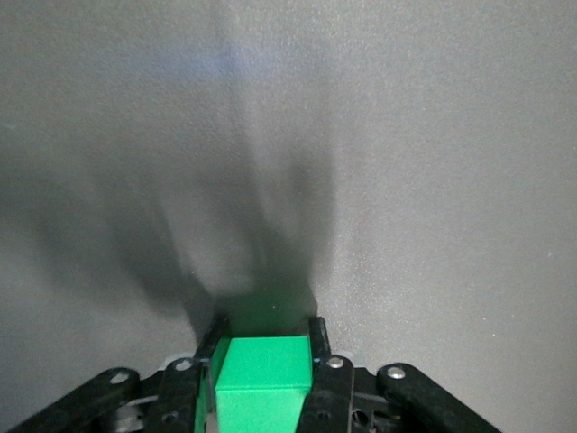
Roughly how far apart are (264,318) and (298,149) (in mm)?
76

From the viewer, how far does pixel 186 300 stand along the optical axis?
0.149 metres

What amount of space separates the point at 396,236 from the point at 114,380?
0.383 feet

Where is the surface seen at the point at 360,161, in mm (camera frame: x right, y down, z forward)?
(27, -23, 137)

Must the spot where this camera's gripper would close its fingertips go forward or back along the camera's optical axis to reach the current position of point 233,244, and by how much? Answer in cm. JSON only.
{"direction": "back", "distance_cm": 2.2}

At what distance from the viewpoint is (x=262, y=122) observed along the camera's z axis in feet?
0.419

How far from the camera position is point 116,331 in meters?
0.150

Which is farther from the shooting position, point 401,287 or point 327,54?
point 401,287

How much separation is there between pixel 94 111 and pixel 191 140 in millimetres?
34

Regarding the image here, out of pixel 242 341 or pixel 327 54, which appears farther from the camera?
pixel 242 341

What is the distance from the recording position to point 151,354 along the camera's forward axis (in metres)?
0.156

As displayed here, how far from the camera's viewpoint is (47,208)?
0.129 metres

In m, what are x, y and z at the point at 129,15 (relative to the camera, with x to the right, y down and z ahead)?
(-0.052, -0.066, 0.112)

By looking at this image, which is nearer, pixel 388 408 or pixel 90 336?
pixel 388 408

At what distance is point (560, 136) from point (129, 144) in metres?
0.170

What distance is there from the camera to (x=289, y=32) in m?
0.119

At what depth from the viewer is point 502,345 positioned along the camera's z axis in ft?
0.583

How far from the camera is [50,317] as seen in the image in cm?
14.4

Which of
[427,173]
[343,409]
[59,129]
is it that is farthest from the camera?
[427,173]

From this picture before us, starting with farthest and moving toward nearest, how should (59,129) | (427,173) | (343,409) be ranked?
(427,173)
(59,129)
(343,409)

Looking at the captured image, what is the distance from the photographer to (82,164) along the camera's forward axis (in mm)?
125

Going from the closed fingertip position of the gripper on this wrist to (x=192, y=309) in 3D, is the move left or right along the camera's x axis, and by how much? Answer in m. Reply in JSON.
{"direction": "left", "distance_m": 0.032}

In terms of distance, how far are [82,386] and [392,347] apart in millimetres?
131

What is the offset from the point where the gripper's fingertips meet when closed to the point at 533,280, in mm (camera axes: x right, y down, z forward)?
(126, -33, 2)

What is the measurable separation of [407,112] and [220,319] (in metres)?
0.116

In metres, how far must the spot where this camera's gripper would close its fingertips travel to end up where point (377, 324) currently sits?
0.053

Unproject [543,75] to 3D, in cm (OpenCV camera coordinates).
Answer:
(9.7, -5.6, 13.3)
